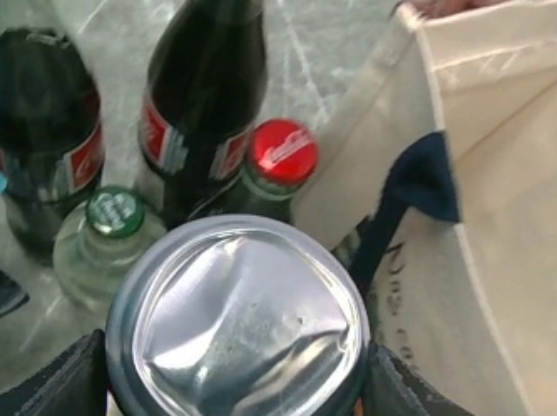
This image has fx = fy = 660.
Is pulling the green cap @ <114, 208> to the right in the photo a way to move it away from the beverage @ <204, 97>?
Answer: no
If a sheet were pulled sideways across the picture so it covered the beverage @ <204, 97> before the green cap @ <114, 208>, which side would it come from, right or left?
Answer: right
